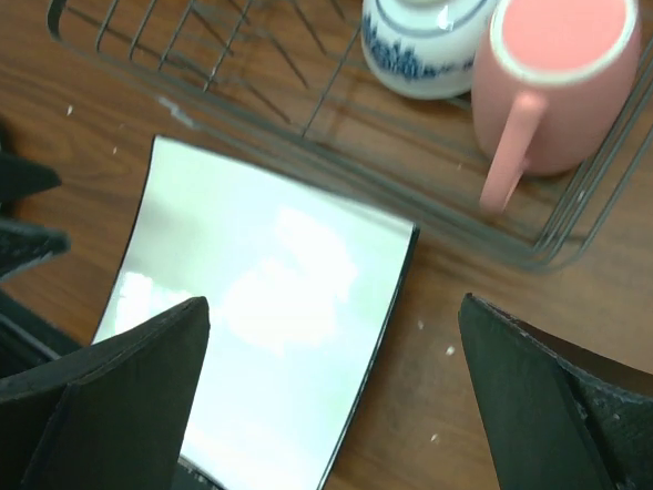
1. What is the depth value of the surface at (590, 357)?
roughly 8.9 centimetres
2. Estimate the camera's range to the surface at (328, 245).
roughly 28.2 centimetres
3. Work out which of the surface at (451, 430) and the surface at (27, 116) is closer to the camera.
the surface at (451, 430)
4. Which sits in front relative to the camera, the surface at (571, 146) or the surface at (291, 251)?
the surface at (571, 146)
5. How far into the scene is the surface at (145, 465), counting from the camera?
roughly 10.0 centimetres
